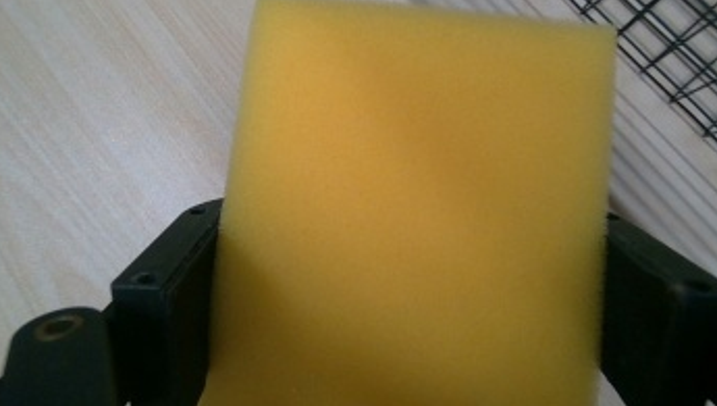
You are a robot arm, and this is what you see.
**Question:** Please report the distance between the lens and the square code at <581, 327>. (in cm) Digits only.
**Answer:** not found

**Question:** From this vantage point, how far off is the sponge at <408, 223> in cm? Digits only.
**Answer:** 7.1

